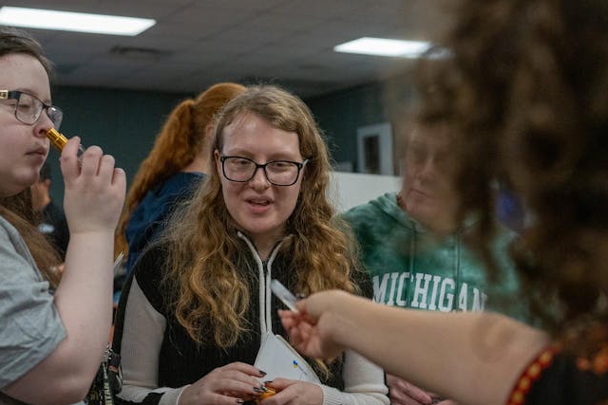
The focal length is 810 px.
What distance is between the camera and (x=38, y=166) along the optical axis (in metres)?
1.28

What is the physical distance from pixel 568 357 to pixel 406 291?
3.39ft

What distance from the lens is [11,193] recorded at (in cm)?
127

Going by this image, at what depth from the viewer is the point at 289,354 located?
1483 mm

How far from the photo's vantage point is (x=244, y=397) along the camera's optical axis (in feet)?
4.53

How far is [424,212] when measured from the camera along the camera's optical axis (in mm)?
1750

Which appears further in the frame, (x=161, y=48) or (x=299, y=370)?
(x=161, y=48)

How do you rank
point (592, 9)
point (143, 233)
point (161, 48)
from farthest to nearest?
point (161, 48) > point (143, 233) > point (592, 9)

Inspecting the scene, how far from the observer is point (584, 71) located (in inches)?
21.3

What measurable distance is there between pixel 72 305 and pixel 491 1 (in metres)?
0.73

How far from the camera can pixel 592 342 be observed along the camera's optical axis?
0.69 m

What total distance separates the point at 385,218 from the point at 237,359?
52 cm

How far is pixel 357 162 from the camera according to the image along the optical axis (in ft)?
35.8

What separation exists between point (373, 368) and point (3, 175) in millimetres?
807

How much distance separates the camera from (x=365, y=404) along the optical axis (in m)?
1.53

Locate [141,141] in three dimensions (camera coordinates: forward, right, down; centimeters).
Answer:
(1076, -217, -81)

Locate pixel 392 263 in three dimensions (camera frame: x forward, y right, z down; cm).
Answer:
(178, 19, 13)

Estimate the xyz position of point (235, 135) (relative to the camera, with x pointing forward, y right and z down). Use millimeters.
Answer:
(1678, -142, -139)

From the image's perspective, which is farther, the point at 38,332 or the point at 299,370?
the point at 299,370

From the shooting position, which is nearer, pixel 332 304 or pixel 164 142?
pixel 332 304

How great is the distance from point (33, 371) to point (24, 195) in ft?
1.73

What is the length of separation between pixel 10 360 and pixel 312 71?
28.4ft

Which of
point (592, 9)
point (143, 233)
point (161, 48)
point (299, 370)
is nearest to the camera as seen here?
point (592, 9)
